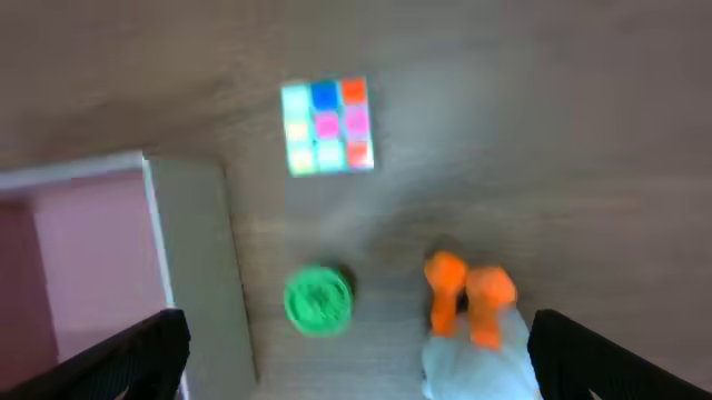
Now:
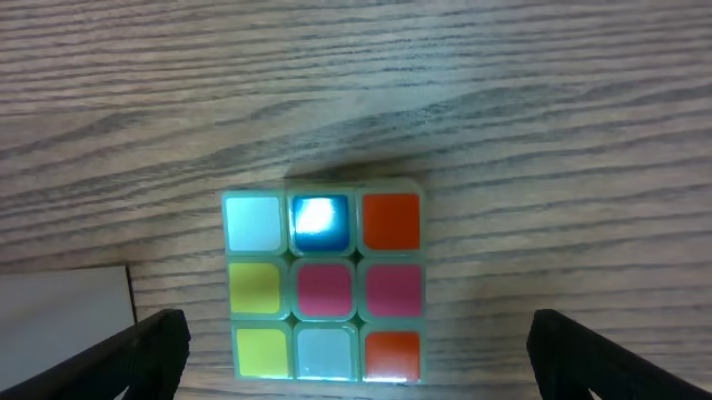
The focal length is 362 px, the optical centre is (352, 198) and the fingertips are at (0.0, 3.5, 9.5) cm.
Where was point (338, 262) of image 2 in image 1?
[332, 112]
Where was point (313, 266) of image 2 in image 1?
[322, 115]
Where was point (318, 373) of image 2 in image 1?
[327, 165]
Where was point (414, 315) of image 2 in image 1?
[365, 135]
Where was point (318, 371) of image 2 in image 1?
[327, 164]
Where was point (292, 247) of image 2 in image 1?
[312, 109]
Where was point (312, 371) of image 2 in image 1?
[324, 165]
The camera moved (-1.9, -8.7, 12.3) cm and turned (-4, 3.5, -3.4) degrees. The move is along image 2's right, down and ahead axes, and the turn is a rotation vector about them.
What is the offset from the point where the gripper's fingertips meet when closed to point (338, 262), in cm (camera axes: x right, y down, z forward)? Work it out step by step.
Same point in image 1: (332, 112)
Lens distortion: small
Corrected for the turn = (332, 112) rotated by (4, -3.5, 3.4) degrees = (315, 83)
Parallax in y = 83 − 262 = -179 px
Pixels from centre = 83 − 198 = -115 px
Depth = (focal length × move down − pixels from centre × move ahead) ÷ parallax = (362 × (-8.7) − (-115) × 12.3) ÷ (-179) = (-3149.4 − (-1414.5)) ÷ (-179) = -1734.9 ÷ (-179) = 9.7 cm
Right of the camera = (x − centre x) × depth ÷ focal length = (338 − 352) × 9.7 ÷ 362 = -0.4 cm
Down from the camera = (y − centre y) × depth ÷ focal length = (262 − 198) × 9.7 ÷ 362 = 1.7 cm
From the fingertips = (right, down, depth) − fingertips = (-0.4, 1.7, 9.7) − (0.0, 3.5, 9.5) = (-0.4, -1.8, 0.2) cm
If I closed now, would that point be between the fingertips? maybe
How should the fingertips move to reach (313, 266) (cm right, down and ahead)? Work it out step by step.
Same point in image 1: (322, 115)
Lens distortion: small
Corrected for the turn = (322, 115) rotated by (4, -3.5, 3.4) degrees = (305, 85)
Parallax in y = 85 − 266 = -181 px
Pixels from centre = 85 − 198 = -113 px
Depth = (focal length × move down − pixels from centre × move ahead) ÷ parallax = (362 × (-8.7) − (-113) × 12.3) ÷ (-181) = (-3149.4 − (-1389.9)) ÷ (-181) = -1759.5 ÷ (-181) = 9.7 cm
Right of the camera = (x − centre x) × depth ÷ focal length = (313 − 352) × 9.7 ÷ 362 = -1.0 cm
Down from the camera = (y − centre y) × depth ÷ focal length = (266 − 198) × 9.7 ÷ 362 = 1.8 cm
From the fingertips = (right, down, depth) − fingertips = (-1.0, 1.8, 9.7) − (0.0, 3.5, 9.5) = (-1.0, -1.7, 0.2) cm
If I closed now, would that point be between the fingertips? maybe
